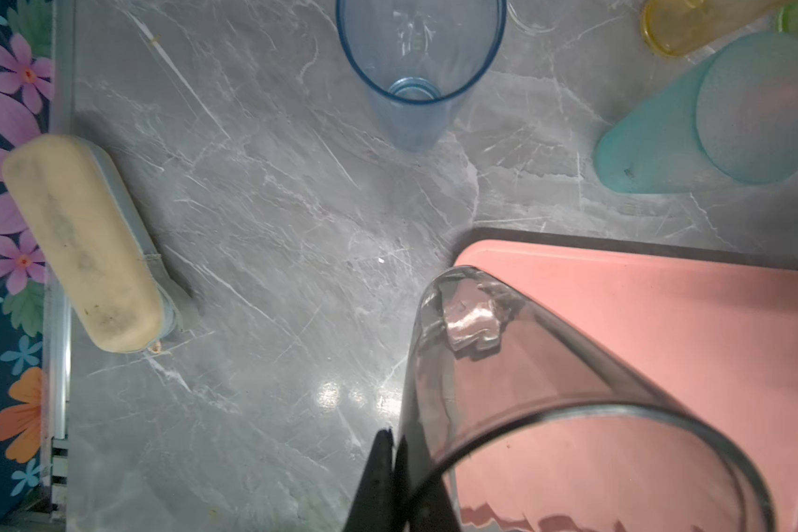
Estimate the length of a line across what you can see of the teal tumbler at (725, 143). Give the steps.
True span ≈ 7.2 cm
Edge pixels: (682, 76), (752, 184)
Apparent span = √((752 - 682)² + (184 - 76)²) = 129 px
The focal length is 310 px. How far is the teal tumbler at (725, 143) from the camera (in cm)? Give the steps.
Depth = focal length × true span / apparent span = 310 × 7.2 / 129 = 17.3 cm
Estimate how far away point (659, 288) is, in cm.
29.9
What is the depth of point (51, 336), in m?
0.359
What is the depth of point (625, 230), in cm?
29.9
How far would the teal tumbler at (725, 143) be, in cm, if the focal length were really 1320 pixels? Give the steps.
Depth = focal length × true span / apparent span = 1320 × 7.2 / 129 = 73.7 cm
